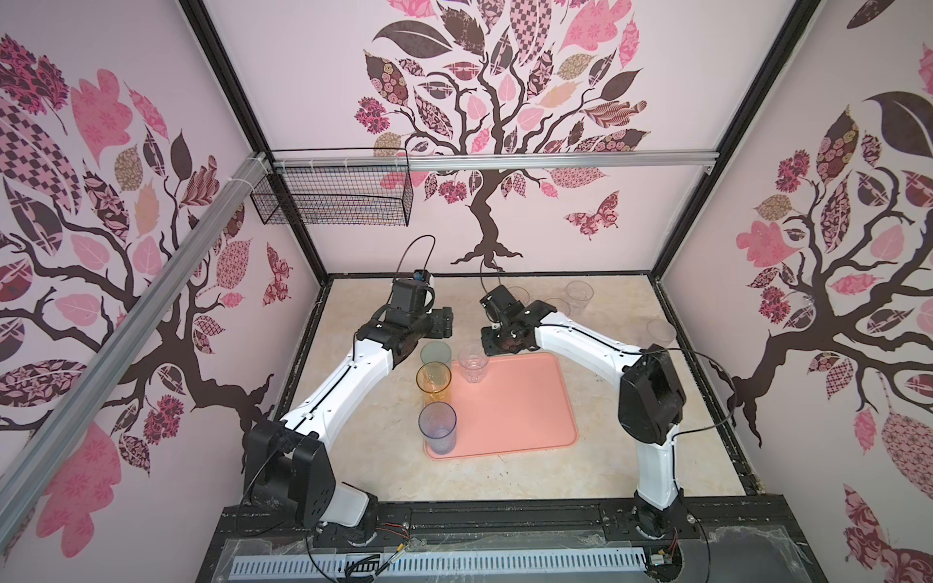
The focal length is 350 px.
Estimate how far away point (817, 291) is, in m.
0.701
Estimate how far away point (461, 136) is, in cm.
91.4
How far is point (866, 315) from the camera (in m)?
0.612
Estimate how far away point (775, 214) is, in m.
0.796
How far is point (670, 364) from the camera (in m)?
0.529
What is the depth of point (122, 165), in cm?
56.2
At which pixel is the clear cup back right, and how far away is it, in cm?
(577, 295), 112.7 cm
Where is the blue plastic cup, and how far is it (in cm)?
(438, 420), 80.3 cm
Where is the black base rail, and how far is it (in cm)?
(731, 528), 75.2 cm
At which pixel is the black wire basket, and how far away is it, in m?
(300, 187), 0.961 m
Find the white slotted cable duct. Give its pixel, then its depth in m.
(332, 562), 0.717 m
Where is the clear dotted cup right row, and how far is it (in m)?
(662, 331), 1.007 m
